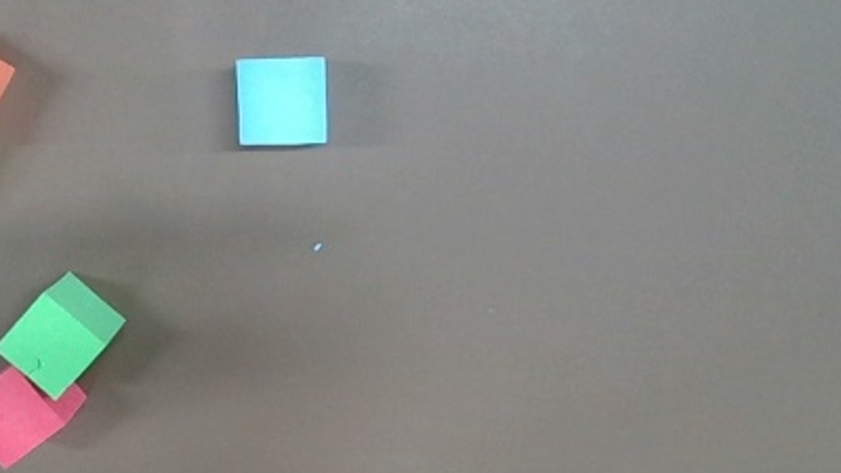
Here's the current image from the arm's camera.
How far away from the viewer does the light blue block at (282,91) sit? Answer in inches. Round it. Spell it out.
Twenty-two inches.
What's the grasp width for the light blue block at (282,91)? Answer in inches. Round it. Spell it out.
Two inches.
